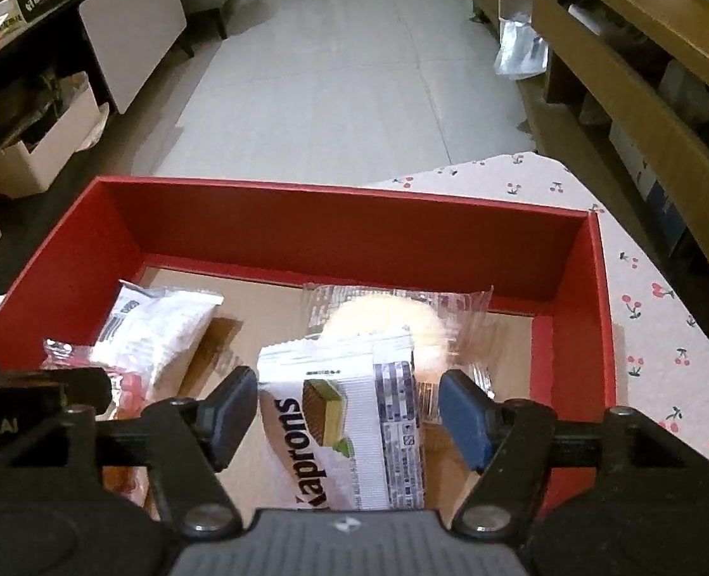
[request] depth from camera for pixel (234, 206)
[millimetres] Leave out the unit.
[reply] 248
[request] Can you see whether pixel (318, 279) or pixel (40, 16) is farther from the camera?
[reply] pixel (40, 16)
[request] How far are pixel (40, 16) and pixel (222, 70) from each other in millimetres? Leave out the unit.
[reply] 689
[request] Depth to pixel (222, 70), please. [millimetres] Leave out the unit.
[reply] 1211
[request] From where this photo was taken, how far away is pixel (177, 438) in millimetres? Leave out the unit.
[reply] 79
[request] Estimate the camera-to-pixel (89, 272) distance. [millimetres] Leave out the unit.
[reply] 257
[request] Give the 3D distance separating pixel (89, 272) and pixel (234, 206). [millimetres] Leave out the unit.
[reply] 104
